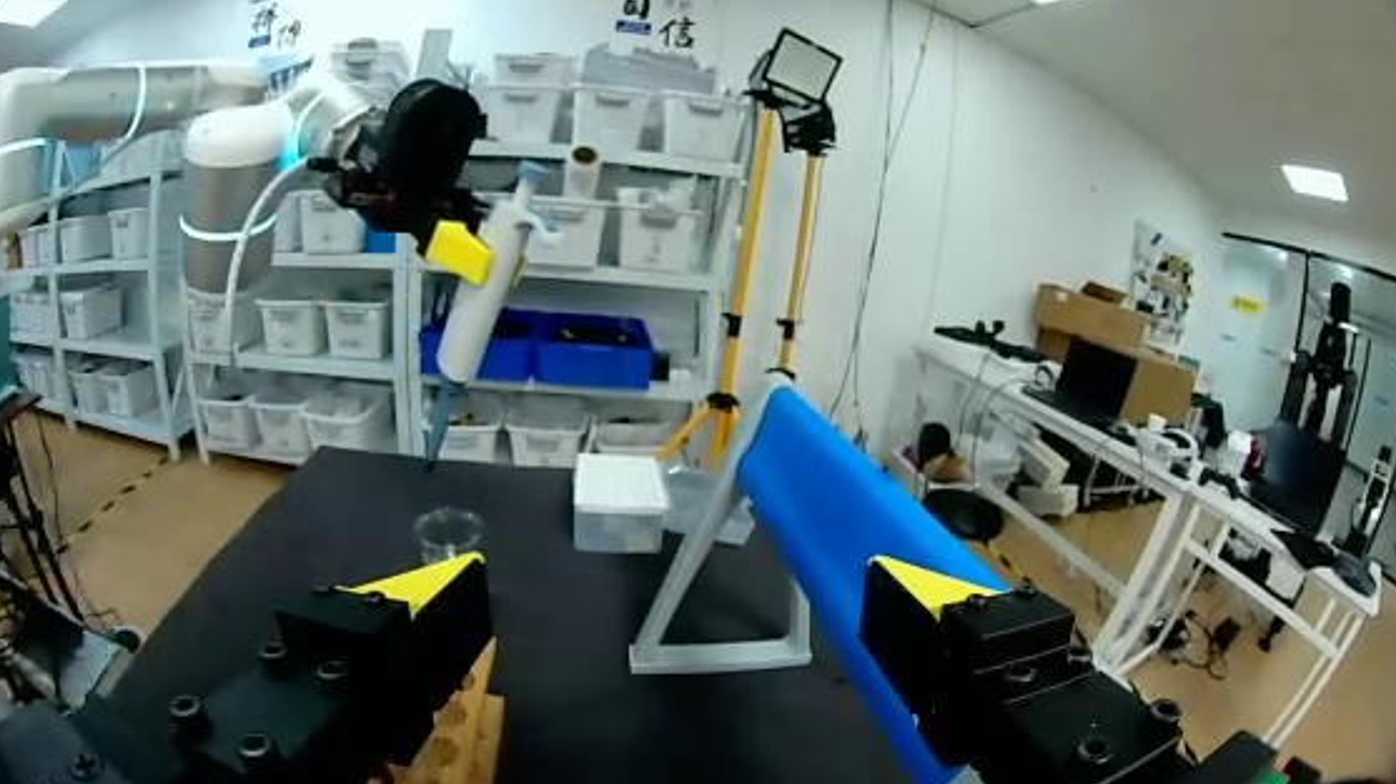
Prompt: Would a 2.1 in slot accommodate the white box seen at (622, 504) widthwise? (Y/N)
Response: N.

